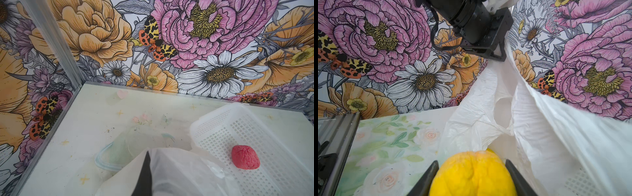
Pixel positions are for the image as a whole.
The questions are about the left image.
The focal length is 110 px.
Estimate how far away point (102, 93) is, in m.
0.503
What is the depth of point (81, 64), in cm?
48.9
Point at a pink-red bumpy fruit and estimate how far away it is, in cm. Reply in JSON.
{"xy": [245, 159], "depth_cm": 34.3}
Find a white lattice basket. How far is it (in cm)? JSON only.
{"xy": [238, 129], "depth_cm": 42.2}
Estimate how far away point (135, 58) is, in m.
0.447
